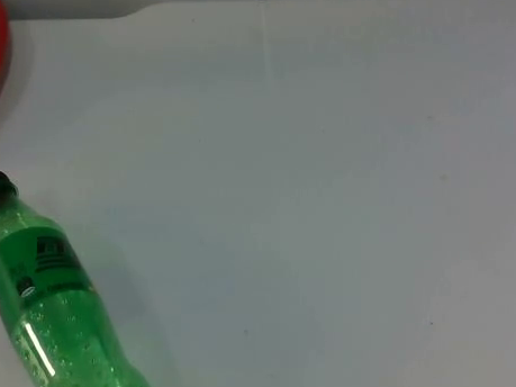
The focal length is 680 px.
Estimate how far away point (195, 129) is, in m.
0.59
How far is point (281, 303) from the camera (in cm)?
47.5
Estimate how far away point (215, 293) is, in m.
0.48
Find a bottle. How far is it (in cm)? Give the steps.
Location: (53, 312)
Edges: (11, 336), (94, 289)
Size in the image = √((94 - 11)² + (336 - 289)²) = 95 px
Physical size ≈ 5.6 cm
Depth = focal length · physical size / size in the image = 680 · 5.6 / 95 = 40.1 cm
